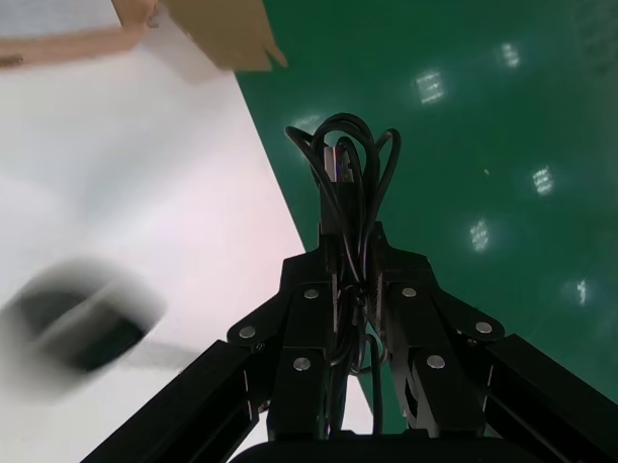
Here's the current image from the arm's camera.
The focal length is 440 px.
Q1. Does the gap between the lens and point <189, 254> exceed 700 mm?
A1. No

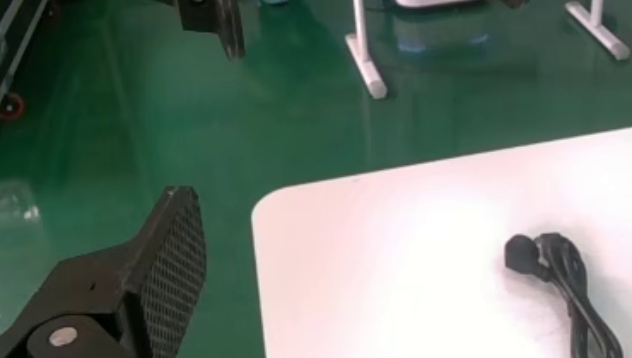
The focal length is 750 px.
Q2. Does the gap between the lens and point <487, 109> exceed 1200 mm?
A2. Yes

